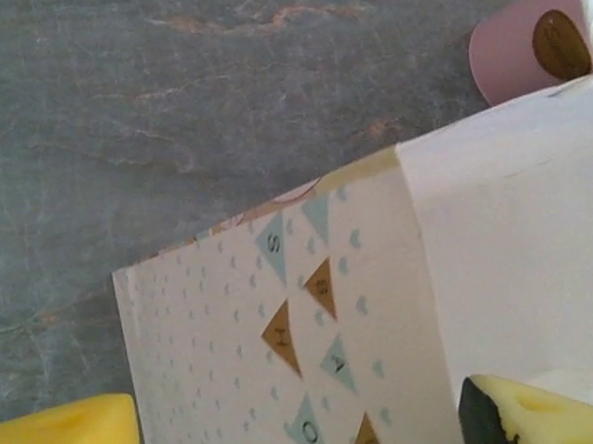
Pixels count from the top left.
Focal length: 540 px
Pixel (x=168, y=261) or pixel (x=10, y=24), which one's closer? Going with pixel (x=168, y=261).
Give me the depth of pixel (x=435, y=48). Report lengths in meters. Roughly 0.473 m from the viewpoint.
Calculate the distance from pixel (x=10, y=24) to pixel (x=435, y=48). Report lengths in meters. Best guess: 0.334 m.
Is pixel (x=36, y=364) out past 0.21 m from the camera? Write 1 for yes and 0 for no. 1
